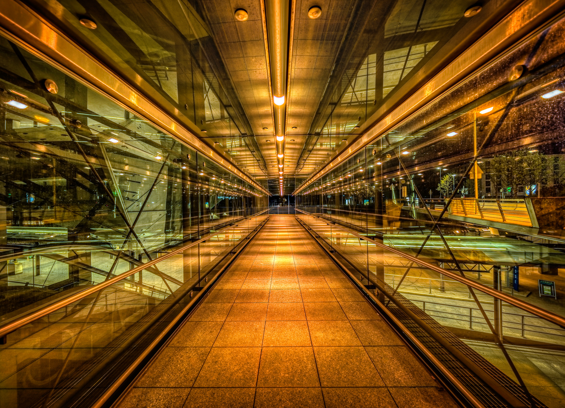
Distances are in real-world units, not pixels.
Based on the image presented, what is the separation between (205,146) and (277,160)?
14.3 ft

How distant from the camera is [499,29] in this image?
4.04ft

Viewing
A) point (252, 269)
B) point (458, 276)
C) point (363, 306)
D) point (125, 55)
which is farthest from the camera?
point (252, 269)

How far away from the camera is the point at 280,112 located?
3.17 m

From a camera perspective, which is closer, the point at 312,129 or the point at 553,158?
the point at 312,129

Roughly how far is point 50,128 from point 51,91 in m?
4.78

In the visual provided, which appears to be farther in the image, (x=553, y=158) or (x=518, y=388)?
(x=553, y=158)

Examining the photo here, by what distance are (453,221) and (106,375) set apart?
15231 millimetres

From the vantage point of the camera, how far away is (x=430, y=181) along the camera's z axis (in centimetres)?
1303

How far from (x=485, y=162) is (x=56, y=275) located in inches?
665

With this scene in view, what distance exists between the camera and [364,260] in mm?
4898

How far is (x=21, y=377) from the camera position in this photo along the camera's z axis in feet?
6.68

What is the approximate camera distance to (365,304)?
8.37 feet

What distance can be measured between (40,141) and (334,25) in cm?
633

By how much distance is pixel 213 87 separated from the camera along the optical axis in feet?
10.1

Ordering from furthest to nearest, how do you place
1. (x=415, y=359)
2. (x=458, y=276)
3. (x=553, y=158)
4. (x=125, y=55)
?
(x=553, y=158)
(x=125, y=55)
(x=415, y=359)
(x=458, y=276)

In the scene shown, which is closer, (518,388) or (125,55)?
(518,388)

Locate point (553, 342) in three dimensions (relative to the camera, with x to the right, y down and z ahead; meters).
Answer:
(8.29, 4.22, 6.47)

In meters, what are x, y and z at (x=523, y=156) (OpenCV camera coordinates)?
(8.18, -1.59, 7.17)

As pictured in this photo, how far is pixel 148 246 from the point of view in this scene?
26.2 feet

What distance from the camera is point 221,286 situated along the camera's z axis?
3.16 m

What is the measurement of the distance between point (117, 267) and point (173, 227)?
9.29 feet

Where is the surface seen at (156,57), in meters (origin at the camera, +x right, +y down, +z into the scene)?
(-1.32, -1.53, 2.21)
